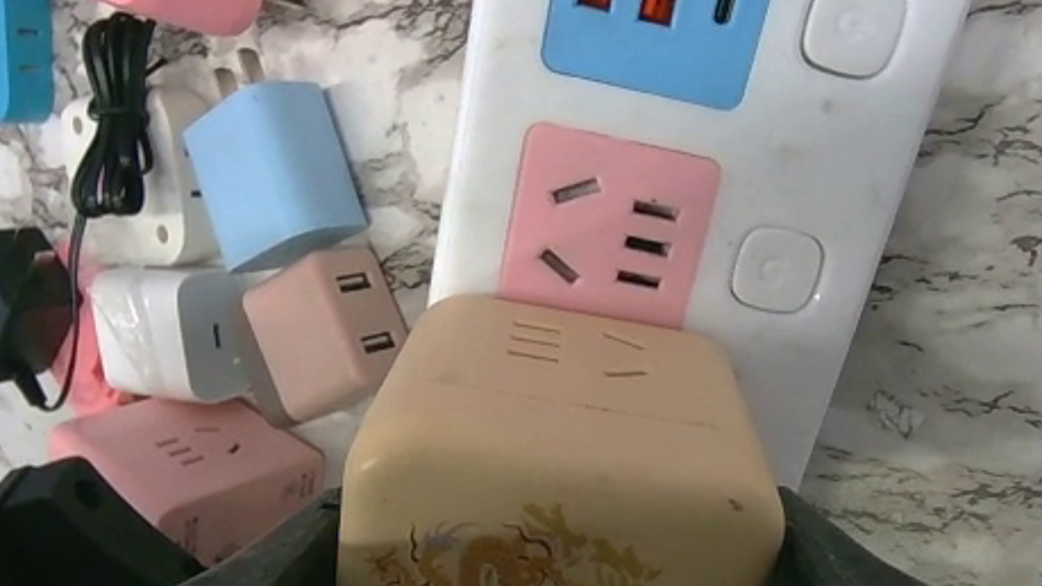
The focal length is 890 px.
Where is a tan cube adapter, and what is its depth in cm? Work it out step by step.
Position in the image: (561, 509)
Edge pixels: (344, 522), (765, 575)
Size in the image = sqrt((765 - 344)**2 + (575 - 522)**2) = 424 px
Real size ~ 5.2 cm
Depth = focal length * real size / size in the image = 890 * 5.2 / 424 = 10.9 cm
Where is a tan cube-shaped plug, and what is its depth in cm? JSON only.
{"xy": [330, 330], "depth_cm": 23.9}
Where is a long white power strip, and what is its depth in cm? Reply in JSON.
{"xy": [718, 23], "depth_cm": 14.0}
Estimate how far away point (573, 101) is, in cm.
14.6
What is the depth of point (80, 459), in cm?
21.3
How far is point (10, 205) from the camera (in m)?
0.37
